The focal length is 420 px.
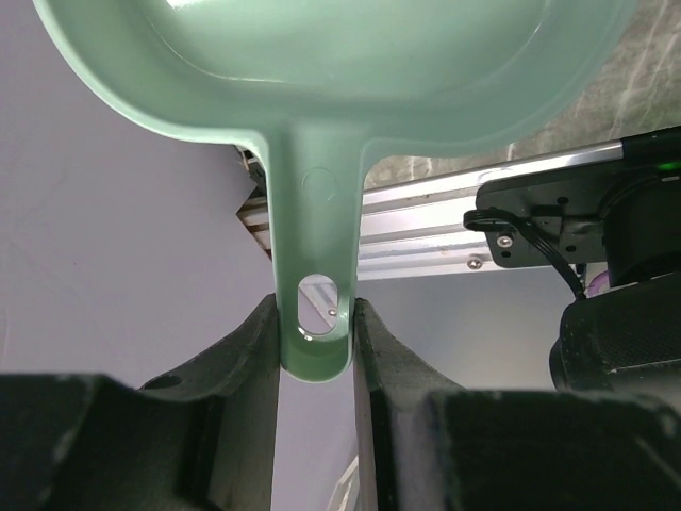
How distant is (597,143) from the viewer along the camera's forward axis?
224 mm

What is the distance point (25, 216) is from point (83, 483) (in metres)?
0.249

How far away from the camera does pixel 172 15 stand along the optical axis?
11.7 centimetres

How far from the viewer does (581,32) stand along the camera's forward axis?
10.0cm

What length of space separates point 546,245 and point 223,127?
0.765ft

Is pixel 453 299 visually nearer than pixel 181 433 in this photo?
No

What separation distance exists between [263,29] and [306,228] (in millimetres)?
58

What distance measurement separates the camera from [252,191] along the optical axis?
0.375 metres

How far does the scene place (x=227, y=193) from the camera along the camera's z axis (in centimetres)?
35.3

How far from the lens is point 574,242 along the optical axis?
0.867ft

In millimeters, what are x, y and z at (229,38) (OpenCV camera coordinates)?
(-32, -63, 119)

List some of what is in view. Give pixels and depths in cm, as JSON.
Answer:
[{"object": "dustpan", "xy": [319, 64], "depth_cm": 12.1}]

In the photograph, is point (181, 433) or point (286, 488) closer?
point (181, 433)

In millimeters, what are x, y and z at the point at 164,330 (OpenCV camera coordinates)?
(-124, 51, 294)

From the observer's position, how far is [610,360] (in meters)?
0.155

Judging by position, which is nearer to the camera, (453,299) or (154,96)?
(154,96)

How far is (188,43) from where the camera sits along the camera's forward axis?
4.76 inches

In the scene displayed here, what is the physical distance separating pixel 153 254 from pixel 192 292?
0.138 feet
